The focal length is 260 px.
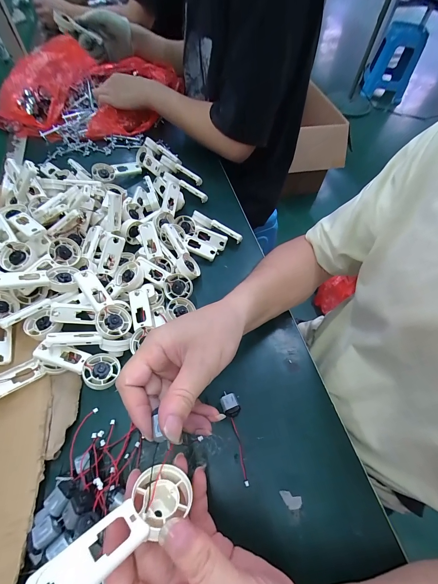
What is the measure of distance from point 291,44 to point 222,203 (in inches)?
11.12

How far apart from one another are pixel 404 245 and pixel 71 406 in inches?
15.72

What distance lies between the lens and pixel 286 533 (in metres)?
0.255

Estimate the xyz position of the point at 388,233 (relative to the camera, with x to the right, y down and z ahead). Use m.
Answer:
(0.182, -0.063, 0.277)

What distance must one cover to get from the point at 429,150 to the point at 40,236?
0.458m

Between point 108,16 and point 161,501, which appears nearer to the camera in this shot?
point 161,501

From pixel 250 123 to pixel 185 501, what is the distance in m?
0.571

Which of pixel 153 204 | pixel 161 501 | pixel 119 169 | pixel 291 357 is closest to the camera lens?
pixel 161 501

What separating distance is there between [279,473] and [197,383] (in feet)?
0.585

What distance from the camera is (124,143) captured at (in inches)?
22.22

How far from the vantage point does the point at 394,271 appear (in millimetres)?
266

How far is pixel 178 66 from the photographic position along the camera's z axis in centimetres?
82.4

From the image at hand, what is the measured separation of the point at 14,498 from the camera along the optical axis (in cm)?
24.1

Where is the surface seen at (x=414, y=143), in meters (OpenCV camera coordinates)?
(0.202, -0.154, 0.267)

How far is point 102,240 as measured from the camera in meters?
0.389

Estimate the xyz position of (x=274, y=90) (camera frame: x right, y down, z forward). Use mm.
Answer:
(102, -369, 473)

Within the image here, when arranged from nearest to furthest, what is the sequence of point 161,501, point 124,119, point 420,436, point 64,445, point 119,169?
point 161,501
point 420,436
point 64,445
point 119,169
point 124,119

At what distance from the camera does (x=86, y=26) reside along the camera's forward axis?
0.547 m

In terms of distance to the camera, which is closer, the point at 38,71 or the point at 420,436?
the point at 420,436

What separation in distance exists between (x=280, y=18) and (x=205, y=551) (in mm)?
636

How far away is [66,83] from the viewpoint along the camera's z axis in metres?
0.610

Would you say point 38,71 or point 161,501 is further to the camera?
point 38,71

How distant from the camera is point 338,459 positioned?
0.291 metres
